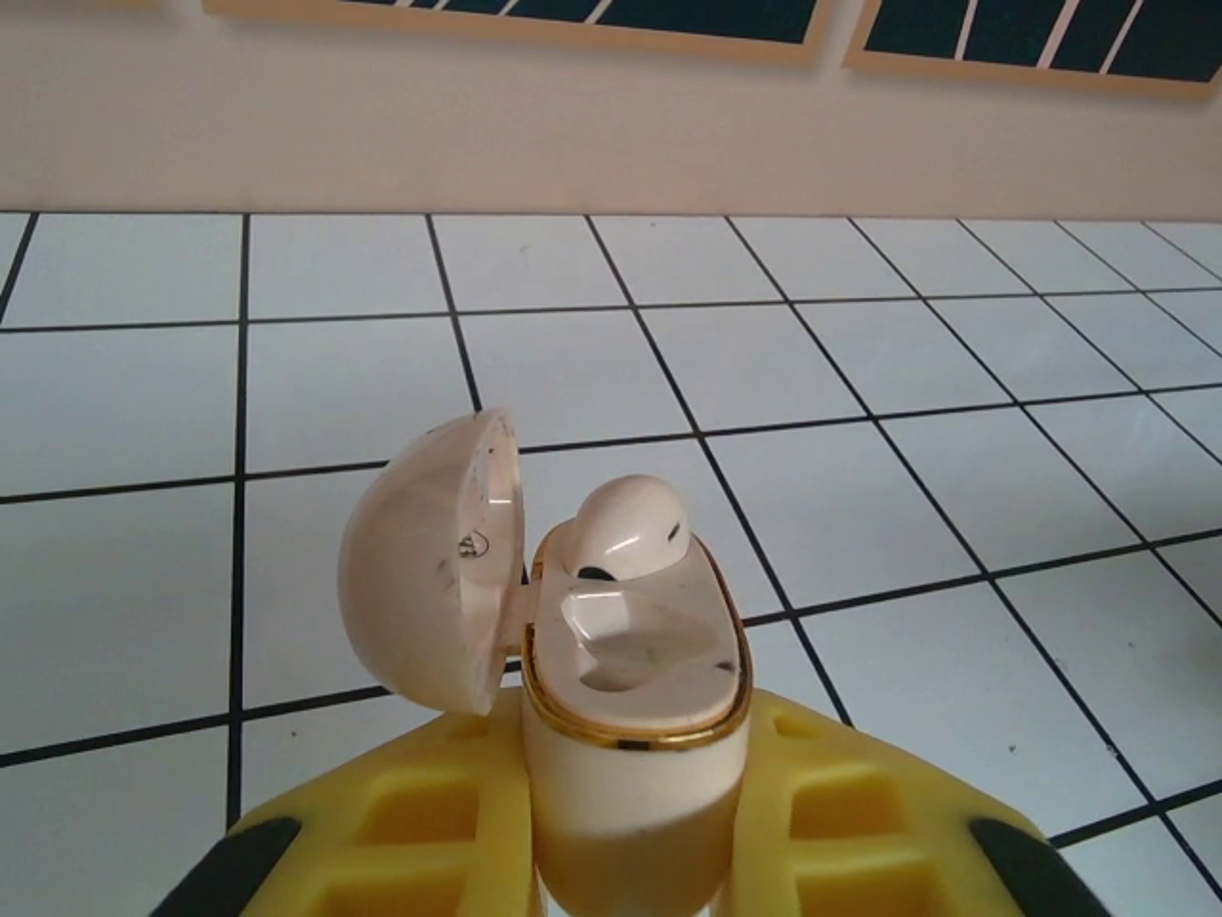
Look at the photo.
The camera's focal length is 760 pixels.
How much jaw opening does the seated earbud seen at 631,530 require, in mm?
It measures about 15 mm.
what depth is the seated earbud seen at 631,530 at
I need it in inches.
Around 3.5 in.
